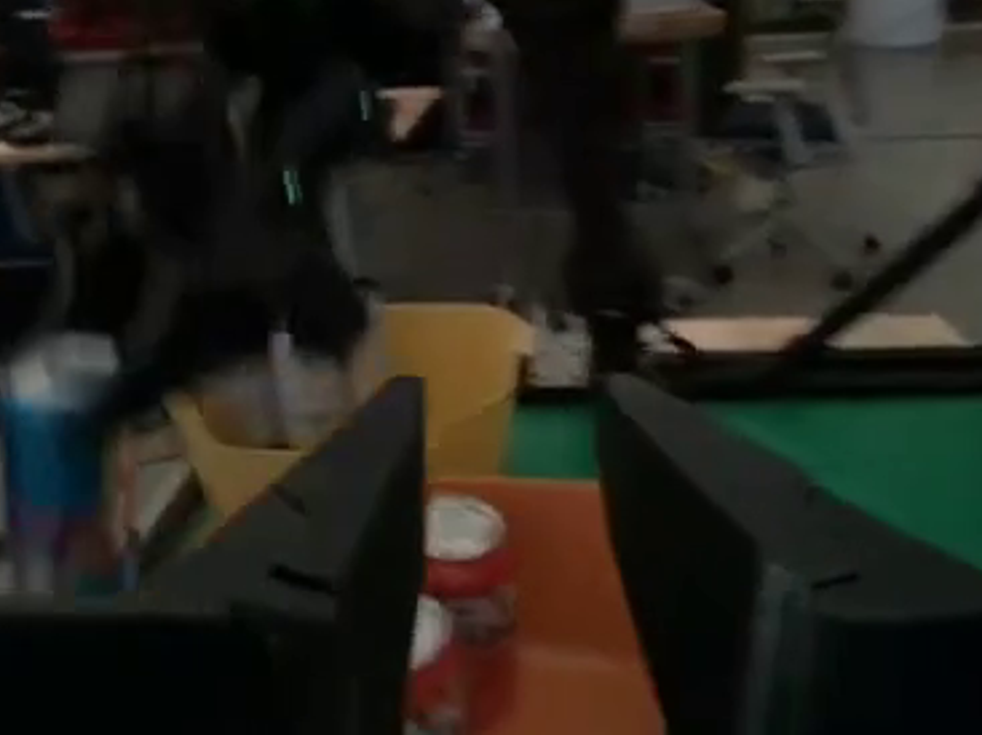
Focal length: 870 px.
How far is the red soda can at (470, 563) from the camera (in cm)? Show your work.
Physical size: about 8.0 cm
Endpoints: (470, 498), (470, 645)
Apparent size = 645 - 498 = 147 px
Depth = focal length * physical size / apparent size = 870 * 8.0 / 147 = 47.3 cm
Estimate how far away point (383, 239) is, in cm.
372.1
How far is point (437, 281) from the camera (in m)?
3.214
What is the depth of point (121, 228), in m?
0.385
